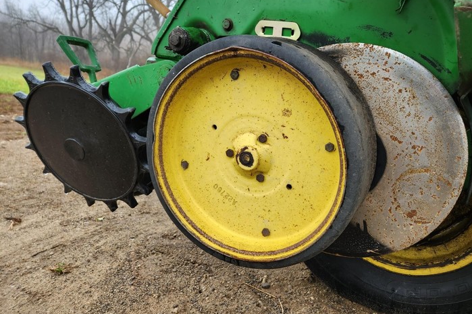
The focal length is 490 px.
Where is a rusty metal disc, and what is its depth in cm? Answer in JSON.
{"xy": [404, 150], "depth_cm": 84.6}
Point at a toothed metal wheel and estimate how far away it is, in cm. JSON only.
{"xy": [85, 138], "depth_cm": 104.2}
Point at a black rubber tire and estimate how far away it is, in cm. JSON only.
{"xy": [425, 290], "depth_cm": 100.4}
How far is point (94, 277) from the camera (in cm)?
116.2
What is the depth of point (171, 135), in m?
0.907
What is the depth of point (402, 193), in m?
0.859
